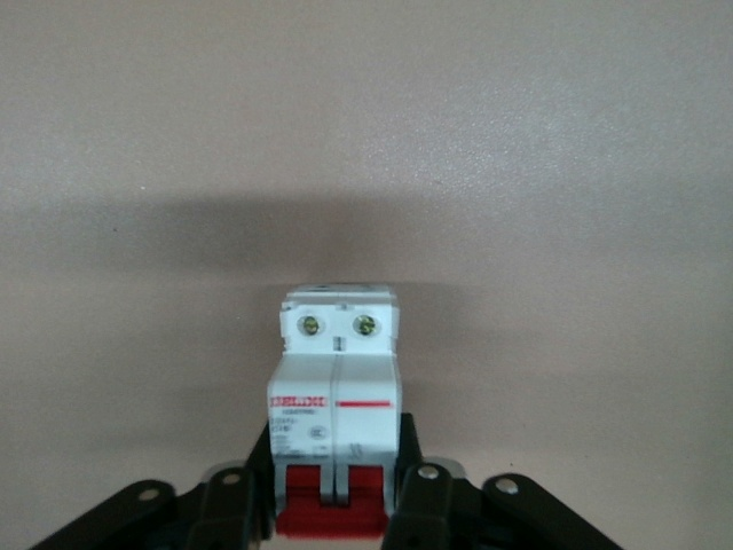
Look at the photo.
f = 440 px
pixel (593,394) camera range: 183 mm
distance camera to pixel (680,197): 167 mm
pixel (700,50)/the circuit breaker seen at (335,395) closer to camera: the circuit breaker seen at (335,395)
